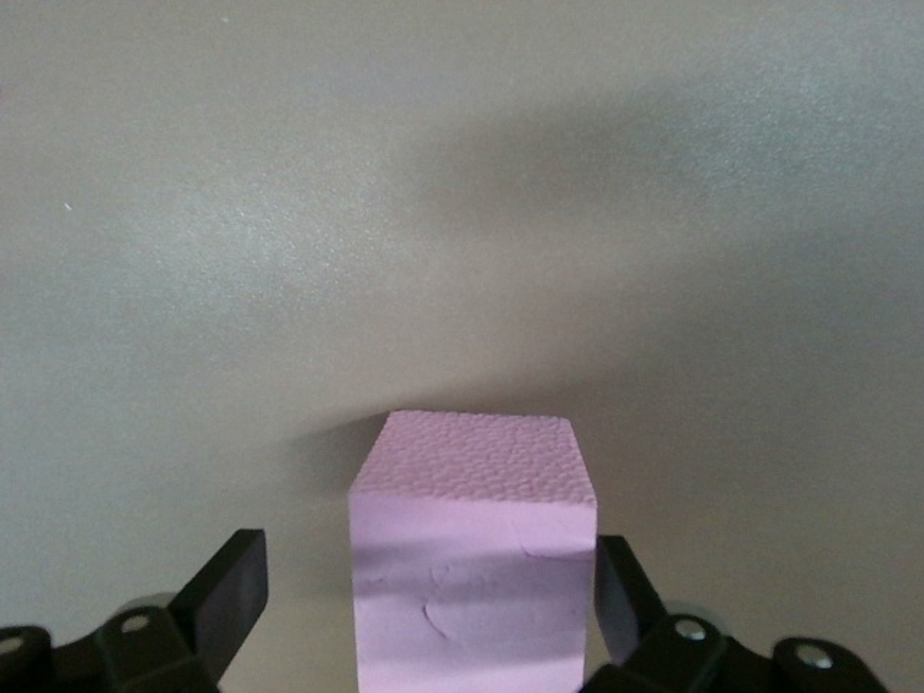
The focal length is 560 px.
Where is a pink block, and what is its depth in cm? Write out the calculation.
Location: (472, 506)
Endpoints: (352, 552), (592, 552)
Span in pixels = 592 - 352 = 240 px
Real span ≈ 5.9 cm
Distance from the camera = focal length × real span / span in pixels = 560 × 5.9 / 240 = 13.8 cm
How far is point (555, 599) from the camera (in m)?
0.139
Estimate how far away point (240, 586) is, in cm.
13.4
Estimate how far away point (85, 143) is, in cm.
17.1
